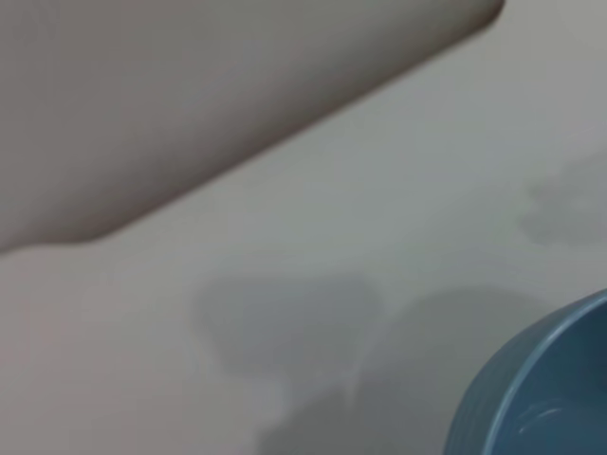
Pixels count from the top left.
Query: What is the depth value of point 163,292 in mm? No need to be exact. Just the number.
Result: 351
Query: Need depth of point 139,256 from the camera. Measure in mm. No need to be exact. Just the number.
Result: 365
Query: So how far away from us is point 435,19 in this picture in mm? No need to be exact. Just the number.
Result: 438
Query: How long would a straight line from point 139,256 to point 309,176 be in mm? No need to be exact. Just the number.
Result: 121
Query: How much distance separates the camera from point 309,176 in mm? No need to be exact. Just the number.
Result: 383
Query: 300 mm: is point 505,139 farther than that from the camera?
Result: Yes.
